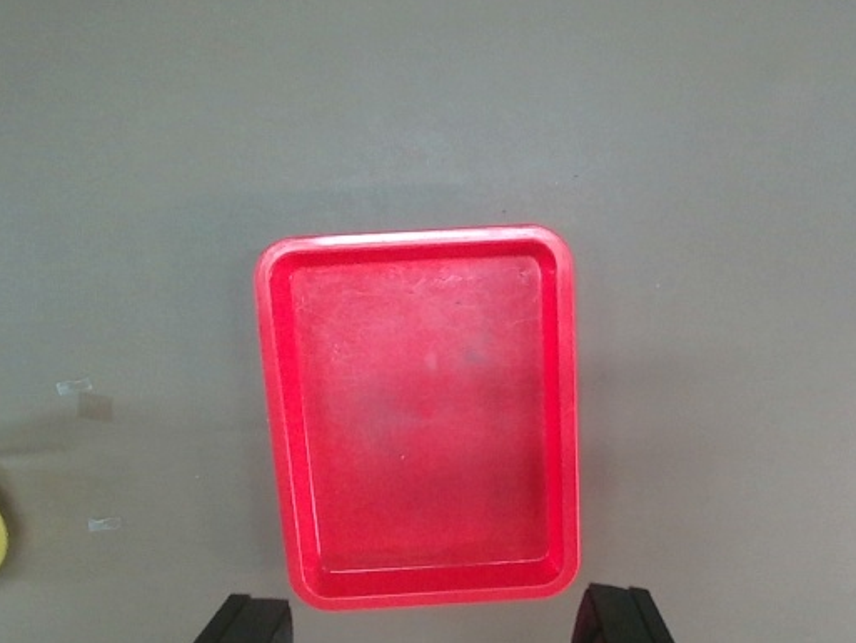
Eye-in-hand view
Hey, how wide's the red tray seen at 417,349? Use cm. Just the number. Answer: 26.4
